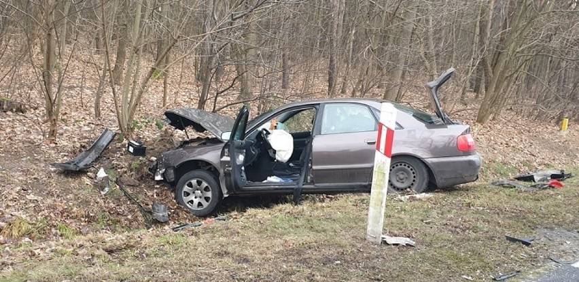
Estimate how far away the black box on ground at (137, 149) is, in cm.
853.1
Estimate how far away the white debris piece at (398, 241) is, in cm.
448.4
